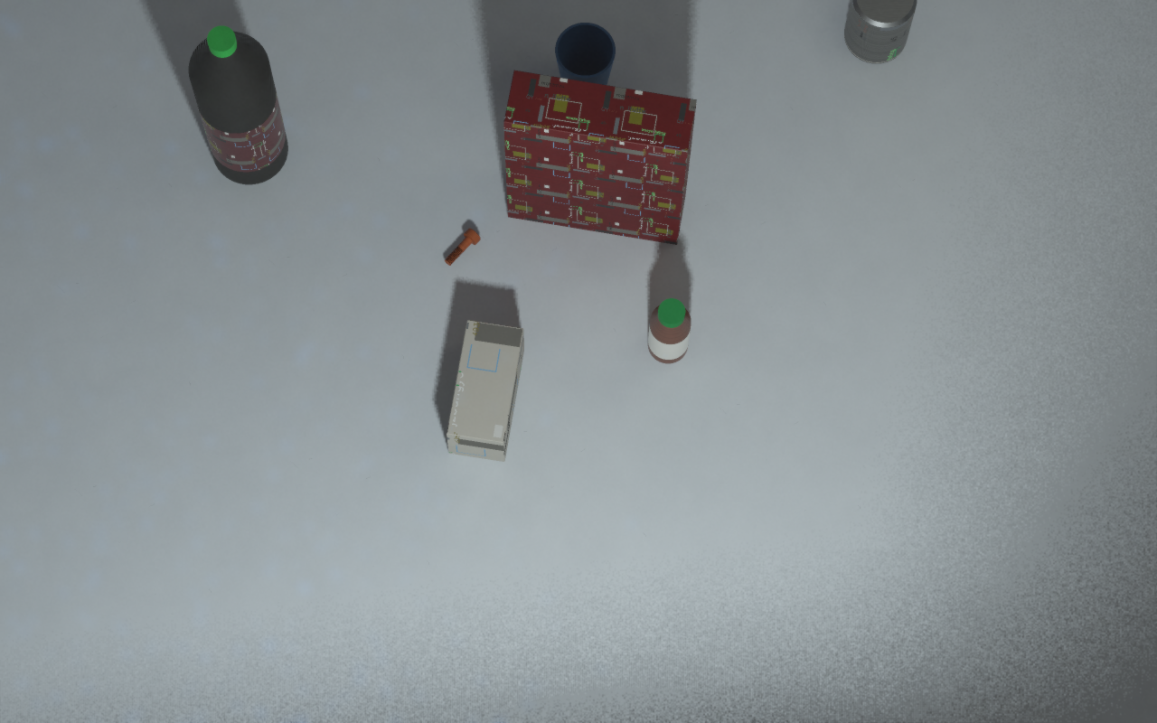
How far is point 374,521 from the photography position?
3271mm

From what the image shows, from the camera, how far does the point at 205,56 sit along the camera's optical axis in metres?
3.142

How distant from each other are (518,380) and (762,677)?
430 mm

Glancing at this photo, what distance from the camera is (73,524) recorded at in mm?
3267

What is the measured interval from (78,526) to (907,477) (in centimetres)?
92.4

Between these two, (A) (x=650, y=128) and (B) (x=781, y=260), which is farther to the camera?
(B) (x=781, y=260)

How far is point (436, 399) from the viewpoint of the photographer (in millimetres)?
3315

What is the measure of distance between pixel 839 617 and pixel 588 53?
2.332ft

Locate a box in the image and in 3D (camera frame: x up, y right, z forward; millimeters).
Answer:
(597, 156), at (220, 21, 3160)

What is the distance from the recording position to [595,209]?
10.859ft

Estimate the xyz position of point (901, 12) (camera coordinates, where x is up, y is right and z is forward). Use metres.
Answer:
(0.397, 0.367, 3.346)

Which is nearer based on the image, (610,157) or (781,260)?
(610,157)

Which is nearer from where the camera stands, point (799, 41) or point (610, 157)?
point (610, 157)

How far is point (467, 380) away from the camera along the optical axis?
127.62 inches

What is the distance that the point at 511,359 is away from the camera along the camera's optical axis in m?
3.249

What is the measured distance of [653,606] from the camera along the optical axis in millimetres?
3244

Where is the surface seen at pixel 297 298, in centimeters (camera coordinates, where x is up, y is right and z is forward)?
(7.1, -31.9, 335.1)

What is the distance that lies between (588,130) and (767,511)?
1.596ft
